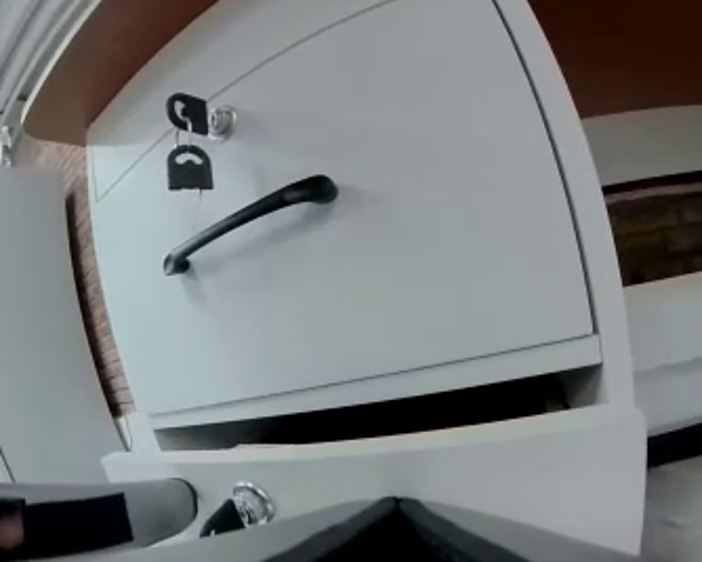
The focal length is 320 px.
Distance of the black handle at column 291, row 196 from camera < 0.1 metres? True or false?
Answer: false
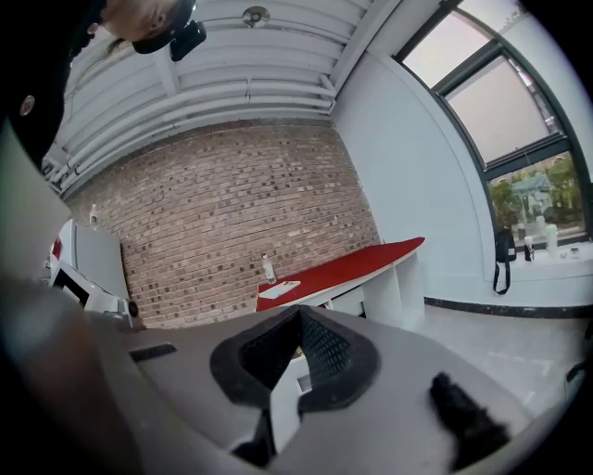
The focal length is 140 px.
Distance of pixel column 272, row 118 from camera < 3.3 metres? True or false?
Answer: true
